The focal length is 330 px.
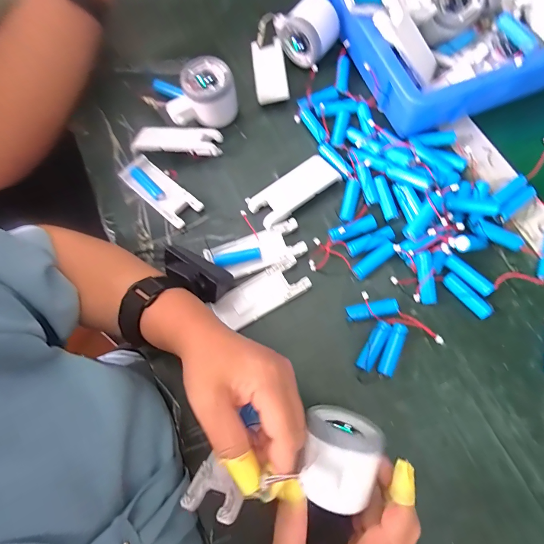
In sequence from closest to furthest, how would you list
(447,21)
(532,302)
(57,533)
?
(57,533), (532,302), (447,21)

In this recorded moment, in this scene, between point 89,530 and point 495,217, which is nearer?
point 89,530

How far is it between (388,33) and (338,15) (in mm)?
114

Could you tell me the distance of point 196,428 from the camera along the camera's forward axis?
31.7 centimetres

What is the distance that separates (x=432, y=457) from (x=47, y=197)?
22.01 inches

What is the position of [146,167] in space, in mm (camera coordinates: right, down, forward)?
(-152, -127, 401)

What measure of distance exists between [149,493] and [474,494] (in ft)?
0.876

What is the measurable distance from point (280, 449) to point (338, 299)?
0.172 meters

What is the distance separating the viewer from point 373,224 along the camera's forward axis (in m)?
0.357

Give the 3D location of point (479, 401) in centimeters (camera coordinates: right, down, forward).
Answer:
(19.2, 12.0, 30.5)

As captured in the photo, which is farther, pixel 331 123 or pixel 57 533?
pixel 331 123

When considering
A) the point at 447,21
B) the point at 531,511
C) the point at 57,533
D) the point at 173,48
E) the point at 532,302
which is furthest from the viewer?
the point at 173,48

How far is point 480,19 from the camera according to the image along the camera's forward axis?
388 millimetres

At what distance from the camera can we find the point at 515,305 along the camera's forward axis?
327mm

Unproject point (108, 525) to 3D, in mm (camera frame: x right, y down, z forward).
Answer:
(-104, 161, 210)

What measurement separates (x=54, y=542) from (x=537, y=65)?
0.542 m

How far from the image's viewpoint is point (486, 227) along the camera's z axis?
335mm

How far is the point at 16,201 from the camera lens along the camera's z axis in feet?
1.497

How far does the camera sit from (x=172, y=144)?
39.5 centimetres

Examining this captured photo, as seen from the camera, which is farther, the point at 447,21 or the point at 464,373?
the point at 447,21

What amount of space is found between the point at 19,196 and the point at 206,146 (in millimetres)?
284

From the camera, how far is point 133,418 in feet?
0.883

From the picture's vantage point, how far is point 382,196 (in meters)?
0.366
